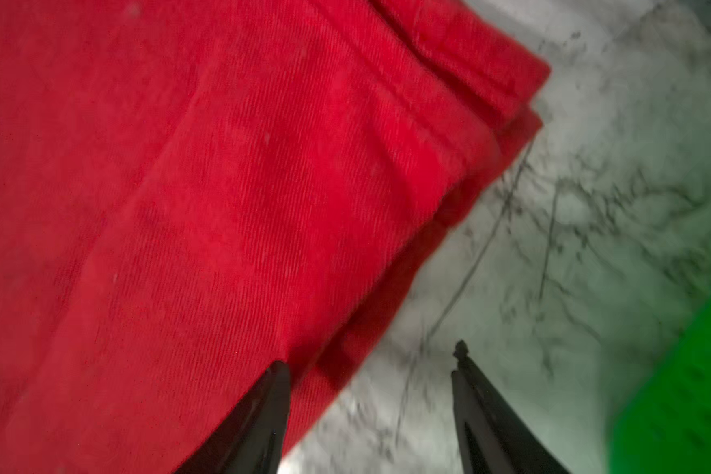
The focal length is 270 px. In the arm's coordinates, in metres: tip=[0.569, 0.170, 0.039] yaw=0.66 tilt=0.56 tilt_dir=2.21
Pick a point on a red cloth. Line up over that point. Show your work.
Red cloth: at (246, 146)
Where the gripper would land: (371, 353)
Gap right in the image ~ -0.048 m
Gap up in the image ~ 0.079 m
Image right, in the arm's axes = (cos(yaw), sin(yaw)) = (cos(0.66), sin(0.66)) = (0.790, 0.613)
Image up, in the arm's axes = (-sin(yaw), cos(yaw)) = (-0.613, 0.790)
Move = gap right * image right + gap up * image up = -0.048 * (0.790, 0.613) + 0.079 * (-0.613, 0.790) = (-0.086, 0.033) m
New position = tip + move = (0.569, 0.170) + (-0.086, 0.033) = (0.483, 0.203) m
Distance to move = sqrt((-0.086)**2 + 0.033**2) = 0.092 m
Lined up before the move (within 0.02 m)? 0.092 >= 0.02, so no
